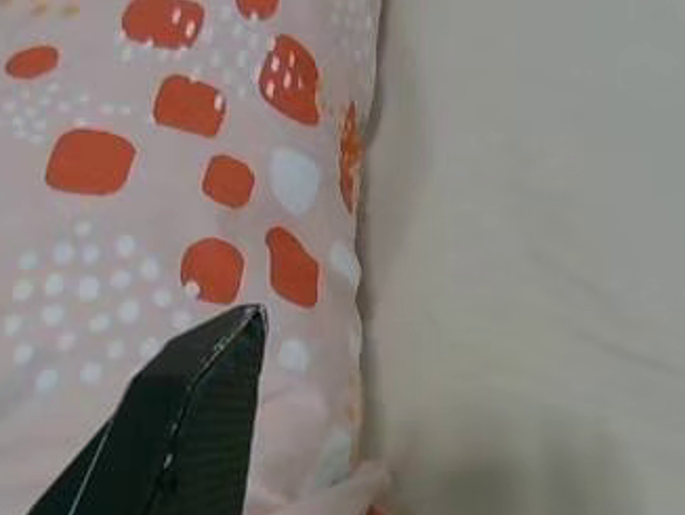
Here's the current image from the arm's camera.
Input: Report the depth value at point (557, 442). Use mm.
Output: 342mm.
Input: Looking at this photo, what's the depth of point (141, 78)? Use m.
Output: 0.312m.
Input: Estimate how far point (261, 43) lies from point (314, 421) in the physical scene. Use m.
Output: 0.157m.
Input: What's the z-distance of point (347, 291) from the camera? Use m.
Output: 0.330m.
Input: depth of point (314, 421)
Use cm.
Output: 27.6cm.
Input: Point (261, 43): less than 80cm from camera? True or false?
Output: True.
